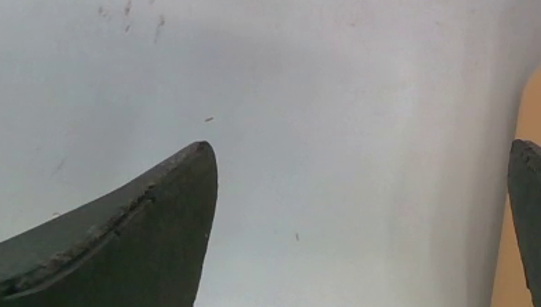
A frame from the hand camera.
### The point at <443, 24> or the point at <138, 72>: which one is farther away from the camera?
The point at <443, 24>

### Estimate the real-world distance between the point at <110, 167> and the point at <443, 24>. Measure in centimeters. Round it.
16 centimeters

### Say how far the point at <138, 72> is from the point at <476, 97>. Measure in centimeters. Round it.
15 centimeters

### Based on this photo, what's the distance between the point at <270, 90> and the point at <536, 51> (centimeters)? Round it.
14 centimeters

